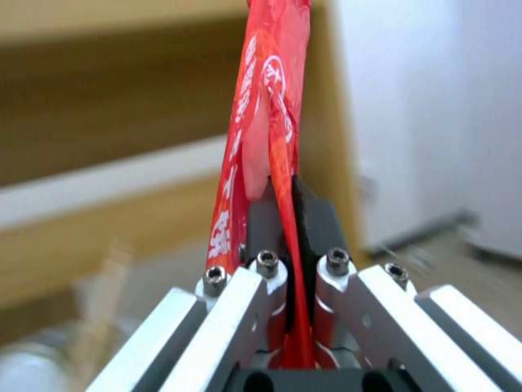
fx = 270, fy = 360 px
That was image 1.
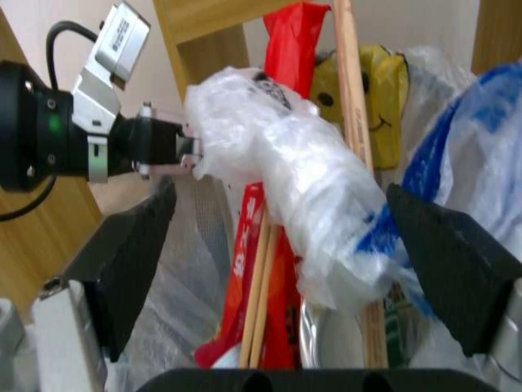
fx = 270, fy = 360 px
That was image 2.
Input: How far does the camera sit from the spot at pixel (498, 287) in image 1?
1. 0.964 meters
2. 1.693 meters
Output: 1.
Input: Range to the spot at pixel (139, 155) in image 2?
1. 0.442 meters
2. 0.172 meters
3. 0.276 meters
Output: 2.
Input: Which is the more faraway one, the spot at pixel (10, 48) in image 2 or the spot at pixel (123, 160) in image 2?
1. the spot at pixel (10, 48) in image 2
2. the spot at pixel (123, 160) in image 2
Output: 1.
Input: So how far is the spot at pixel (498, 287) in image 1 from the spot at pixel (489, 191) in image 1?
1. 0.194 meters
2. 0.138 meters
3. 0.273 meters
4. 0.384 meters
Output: 3.
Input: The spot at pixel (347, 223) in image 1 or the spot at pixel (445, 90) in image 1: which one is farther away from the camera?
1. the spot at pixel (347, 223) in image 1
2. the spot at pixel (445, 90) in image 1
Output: 2.
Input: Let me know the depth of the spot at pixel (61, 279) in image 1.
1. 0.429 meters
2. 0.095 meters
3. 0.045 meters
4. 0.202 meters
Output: 1.
